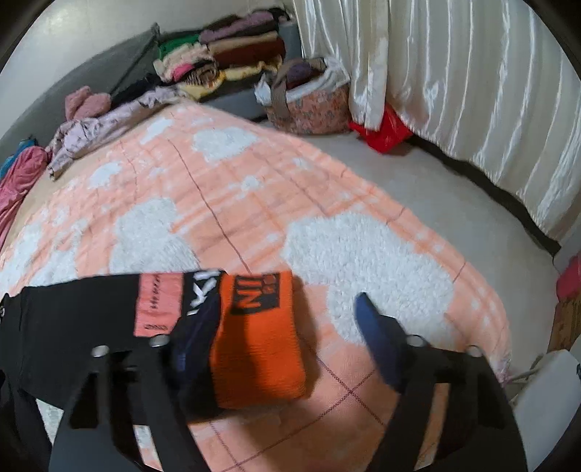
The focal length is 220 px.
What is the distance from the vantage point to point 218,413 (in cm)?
9.1

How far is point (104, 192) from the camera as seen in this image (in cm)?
26.2

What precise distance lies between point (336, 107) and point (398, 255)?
3.942 ft

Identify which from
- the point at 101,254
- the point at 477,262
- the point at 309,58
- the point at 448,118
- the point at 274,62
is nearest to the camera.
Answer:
the point at 101,254

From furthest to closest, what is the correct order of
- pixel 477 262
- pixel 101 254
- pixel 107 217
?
1. pixel 477 262
2. pixel 107 217
3. pixel 101 254

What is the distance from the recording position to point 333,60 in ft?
3.355

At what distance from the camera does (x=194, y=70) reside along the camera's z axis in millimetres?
1028

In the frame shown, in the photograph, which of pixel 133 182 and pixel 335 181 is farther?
pixel 133 182

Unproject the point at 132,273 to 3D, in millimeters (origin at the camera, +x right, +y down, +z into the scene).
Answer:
(-131, 31, 150)

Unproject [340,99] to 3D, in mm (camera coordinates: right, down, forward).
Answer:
(280, -762, 1057)

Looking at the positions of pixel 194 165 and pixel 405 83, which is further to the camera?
pixel 405 83

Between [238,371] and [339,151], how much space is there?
1204 millimetres

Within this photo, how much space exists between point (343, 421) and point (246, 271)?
0.118m

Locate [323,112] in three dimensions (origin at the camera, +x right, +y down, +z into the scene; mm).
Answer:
(183, -685, 1096)

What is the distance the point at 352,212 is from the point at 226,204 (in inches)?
4.37

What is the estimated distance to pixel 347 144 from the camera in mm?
1177

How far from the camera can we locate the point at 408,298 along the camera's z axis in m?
0.129

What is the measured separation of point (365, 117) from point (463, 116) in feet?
1.740

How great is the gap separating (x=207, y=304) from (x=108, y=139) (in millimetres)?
761

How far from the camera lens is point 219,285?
0.446 ft

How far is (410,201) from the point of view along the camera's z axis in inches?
34.80

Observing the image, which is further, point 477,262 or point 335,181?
point 477,262

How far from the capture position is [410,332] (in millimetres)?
115
